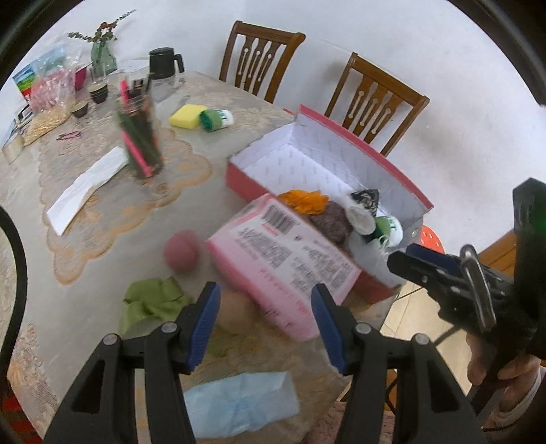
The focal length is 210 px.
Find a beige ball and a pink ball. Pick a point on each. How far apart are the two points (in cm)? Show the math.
Beige ball: pixel (235, 309), depth ≈ 18.3 cm
Pink ball: pixel (180, 251), depth ≈ 20.4 cm
Difference across the image ≈ 8.0 cm
Depth difference = 20.4 - 18.3 = 2.1 cm
Straight-line distance = sqrt(difference across the image^2 + depth difference^2) = sqrt(8.0^2 + 2.1^2) = 8.3 cm
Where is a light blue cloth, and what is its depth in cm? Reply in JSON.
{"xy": [239, 406], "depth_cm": 14.5}
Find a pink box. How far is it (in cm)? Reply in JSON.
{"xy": [327, 150], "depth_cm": 33.3}
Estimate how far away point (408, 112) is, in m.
0.65
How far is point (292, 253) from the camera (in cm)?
19.8
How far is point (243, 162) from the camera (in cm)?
29.9
